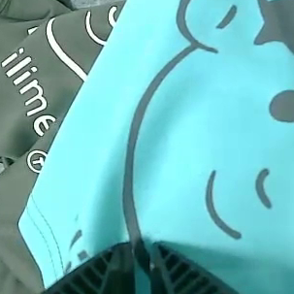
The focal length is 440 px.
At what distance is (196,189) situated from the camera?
12.1 centimetres

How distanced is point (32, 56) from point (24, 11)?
5.9 centimetres

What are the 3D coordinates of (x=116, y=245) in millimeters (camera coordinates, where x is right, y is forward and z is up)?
(-8, 120, -28)

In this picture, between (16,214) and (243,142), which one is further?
(16,214)

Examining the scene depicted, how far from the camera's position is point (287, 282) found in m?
0.120

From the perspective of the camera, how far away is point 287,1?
0.136m

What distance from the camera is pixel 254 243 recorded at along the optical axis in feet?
0.391

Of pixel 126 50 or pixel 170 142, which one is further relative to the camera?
pixel 126 50

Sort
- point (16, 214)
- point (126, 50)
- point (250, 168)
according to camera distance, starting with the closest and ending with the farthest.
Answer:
point (250, 168) < point (126, 50) < point (16, 214)

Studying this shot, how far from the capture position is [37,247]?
194 millimetres

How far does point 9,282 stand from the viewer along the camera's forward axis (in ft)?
0.809

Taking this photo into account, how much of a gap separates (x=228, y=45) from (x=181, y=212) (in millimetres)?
50

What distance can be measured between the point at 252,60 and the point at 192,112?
23 mm

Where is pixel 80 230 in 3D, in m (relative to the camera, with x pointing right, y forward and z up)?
(-0.018, 0.121, -0.023)

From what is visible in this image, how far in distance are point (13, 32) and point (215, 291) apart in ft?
0.740

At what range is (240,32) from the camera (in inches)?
5.17

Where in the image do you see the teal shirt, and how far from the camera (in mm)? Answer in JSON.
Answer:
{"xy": [256, 141], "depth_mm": 121}

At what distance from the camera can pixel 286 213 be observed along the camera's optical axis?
11.8cm

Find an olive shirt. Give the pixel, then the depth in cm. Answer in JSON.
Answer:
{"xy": [6, 141], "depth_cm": 24.9}
